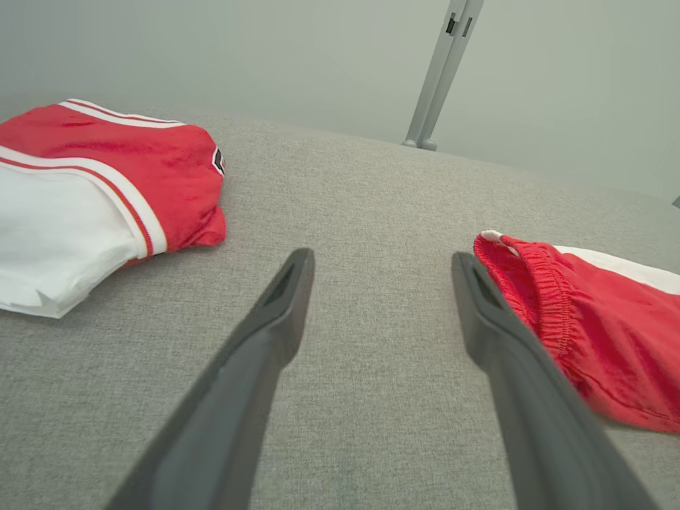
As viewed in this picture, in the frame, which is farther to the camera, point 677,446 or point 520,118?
point 520,118

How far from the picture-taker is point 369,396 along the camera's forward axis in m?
0.200

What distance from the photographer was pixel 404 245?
0.943 feet

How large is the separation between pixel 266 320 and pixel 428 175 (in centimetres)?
35.0

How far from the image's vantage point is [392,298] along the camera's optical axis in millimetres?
247

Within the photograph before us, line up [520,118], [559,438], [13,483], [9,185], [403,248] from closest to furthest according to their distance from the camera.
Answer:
[559,438] < [13,483] < [9,185] < [403,248] < [520,118]

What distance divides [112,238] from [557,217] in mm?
418

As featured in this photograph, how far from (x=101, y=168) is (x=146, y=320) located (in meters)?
0.098

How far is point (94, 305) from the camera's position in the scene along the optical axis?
20.8cm

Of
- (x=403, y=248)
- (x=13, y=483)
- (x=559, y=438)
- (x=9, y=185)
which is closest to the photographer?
(x=559, y=438)

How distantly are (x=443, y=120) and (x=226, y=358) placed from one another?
795mm

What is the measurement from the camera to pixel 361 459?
0.592ft

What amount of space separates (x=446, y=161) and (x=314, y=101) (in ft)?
1.186

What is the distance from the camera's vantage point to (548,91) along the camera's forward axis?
70.9cm

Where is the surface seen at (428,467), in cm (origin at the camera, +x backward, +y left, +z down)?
(-18.3, -4.7, 11.5)

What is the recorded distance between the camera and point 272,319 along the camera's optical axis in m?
0.079

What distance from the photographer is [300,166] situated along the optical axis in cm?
34.5

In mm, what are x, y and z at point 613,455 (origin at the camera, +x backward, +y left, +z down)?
(-53, -45, 34)

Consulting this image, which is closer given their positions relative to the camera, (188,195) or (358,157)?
(188,195)

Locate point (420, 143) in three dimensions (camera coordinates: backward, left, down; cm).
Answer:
(-77.8, -18.6, -26.0)

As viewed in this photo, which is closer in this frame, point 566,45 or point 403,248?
point 403,248

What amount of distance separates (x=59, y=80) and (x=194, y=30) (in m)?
0.270

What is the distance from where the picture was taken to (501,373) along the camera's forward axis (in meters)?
0.071
